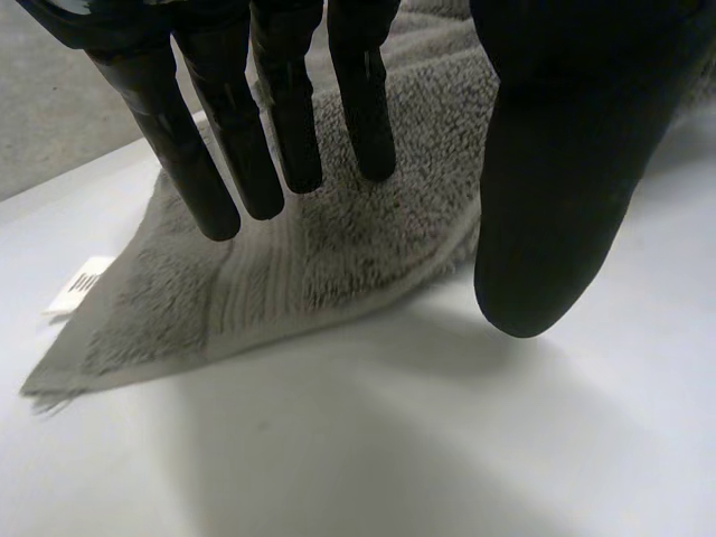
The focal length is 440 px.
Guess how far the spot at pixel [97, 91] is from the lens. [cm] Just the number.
54.5
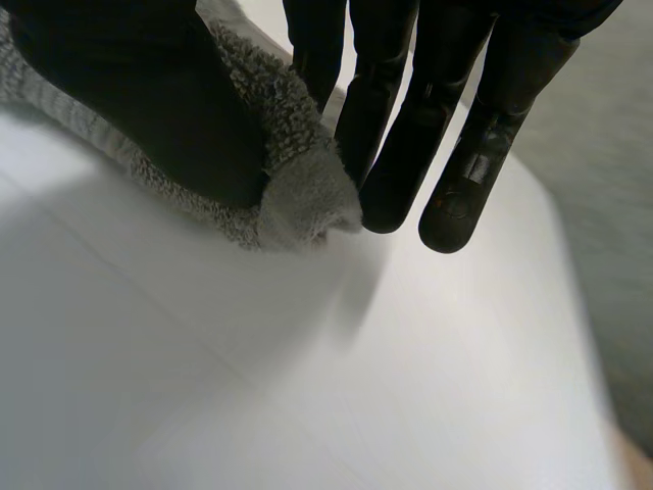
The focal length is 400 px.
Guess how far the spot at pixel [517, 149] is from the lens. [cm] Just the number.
57.4
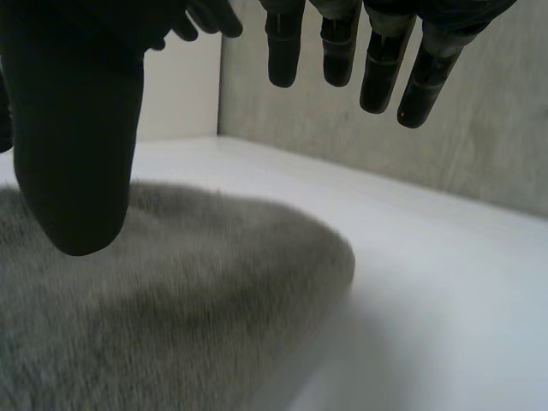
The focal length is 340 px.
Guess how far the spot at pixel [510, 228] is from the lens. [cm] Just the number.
46.1
